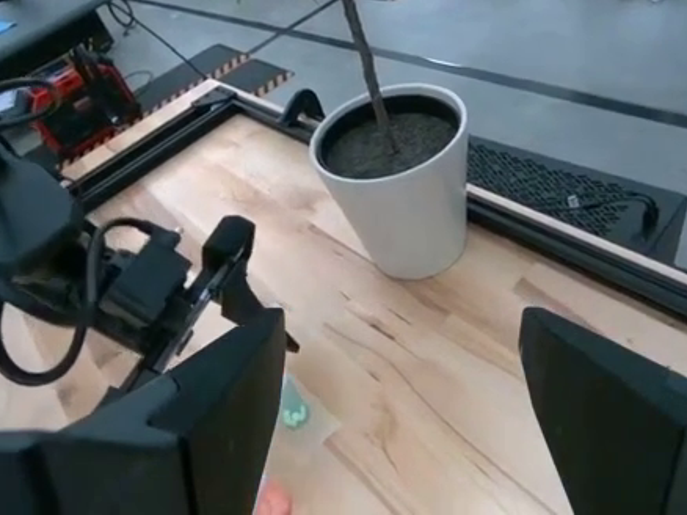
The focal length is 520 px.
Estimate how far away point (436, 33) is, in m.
2.81
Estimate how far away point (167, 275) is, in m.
0.32
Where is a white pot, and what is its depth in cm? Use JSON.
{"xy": [405, 208], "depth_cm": 40.3}
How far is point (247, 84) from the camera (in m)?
3.05
